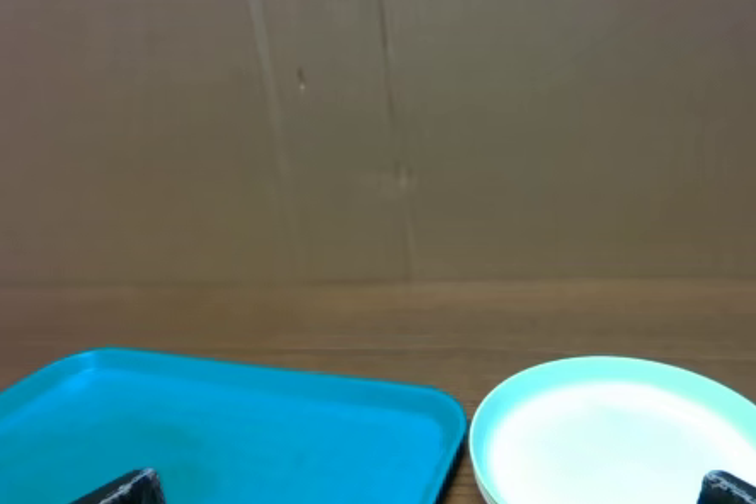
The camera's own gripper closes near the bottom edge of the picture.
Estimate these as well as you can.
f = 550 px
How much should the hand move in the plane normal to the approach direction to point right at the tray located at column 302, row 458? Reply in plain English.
You'd move 8.9 centimeters to the left and 19.0 centimeters down.
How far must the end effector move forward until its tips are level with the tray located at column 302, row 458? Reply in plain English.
About 23.0 centimeters, forward only.
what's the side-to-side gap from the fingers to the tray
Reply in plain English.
I'd say 8.9 centimeters to the left.
